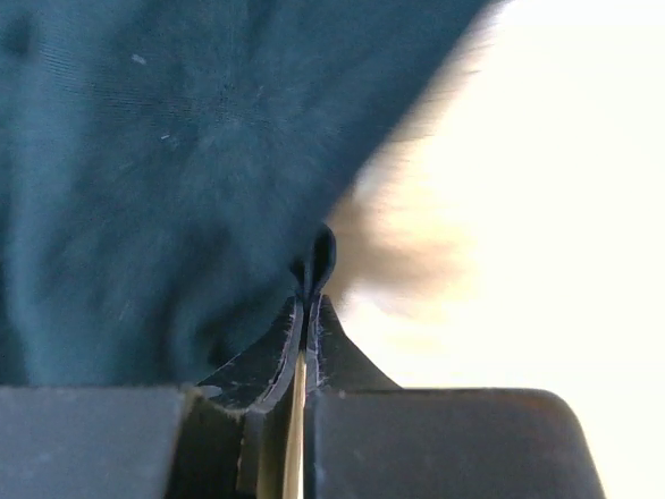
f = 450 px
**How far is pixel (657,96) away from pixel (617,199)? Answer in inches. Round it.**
about 1 inch

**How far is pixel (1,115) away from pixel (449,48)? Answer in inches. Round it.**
about 6 inches

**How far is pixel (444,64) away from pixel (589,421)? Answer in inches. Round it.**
about 5 inches

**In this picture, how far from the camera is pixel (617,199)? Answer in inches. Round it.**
about 5 inches

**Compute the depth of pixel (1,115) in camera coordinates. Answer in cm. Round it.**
about 15 centimetres

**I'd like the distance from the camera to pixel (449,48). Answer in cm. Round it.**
about 12 centimetres

